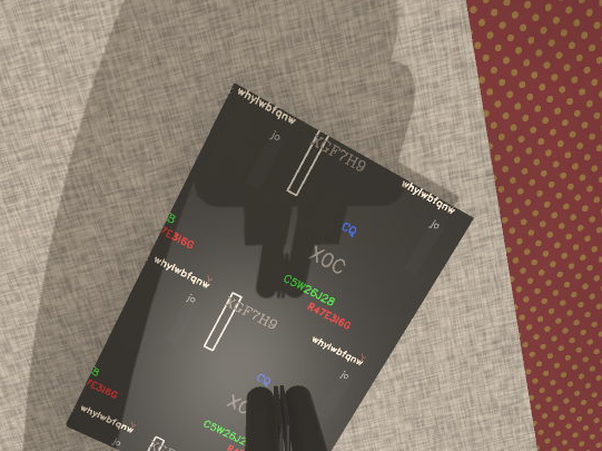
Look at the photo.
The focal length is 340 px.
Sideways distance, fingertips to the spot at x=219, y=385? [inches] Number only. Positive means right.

-1.2

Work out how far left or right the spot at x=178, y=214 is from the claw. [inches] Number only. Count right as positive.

-2.0

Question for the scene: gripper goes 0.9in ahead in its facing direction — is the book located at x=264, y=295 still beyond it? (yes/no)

Yes

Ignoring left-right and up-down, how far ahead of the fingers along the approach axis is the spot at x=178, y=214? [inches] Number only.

2.4

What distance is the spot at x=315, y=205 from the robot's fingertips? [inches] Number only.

4.0

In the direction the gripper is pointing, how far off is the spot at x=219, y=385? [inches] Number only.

2.3

